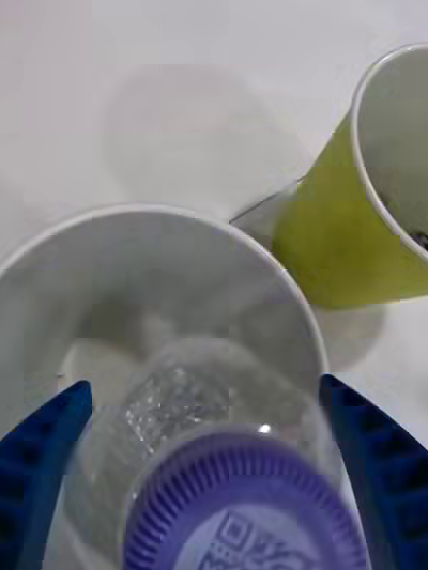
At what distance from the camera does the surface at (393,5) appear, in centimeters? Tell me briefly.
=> The surface at (393,5) is at a depth of 66.0 cm.
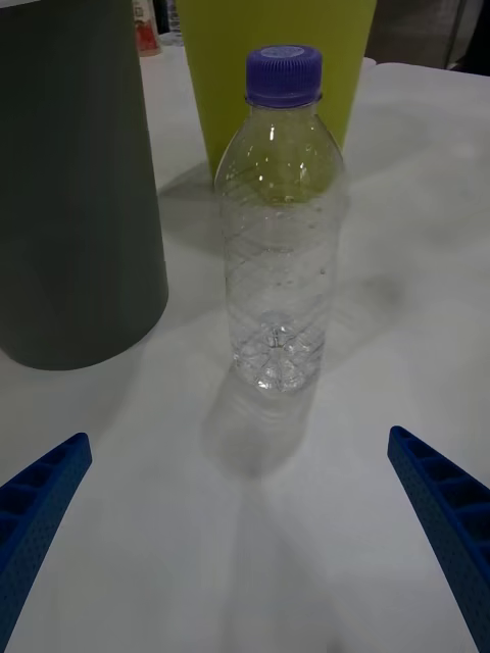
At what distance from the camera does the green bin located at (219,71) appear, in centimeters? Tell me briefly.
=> The green bin located at (219,71) is at a depth of 36.3 cm.
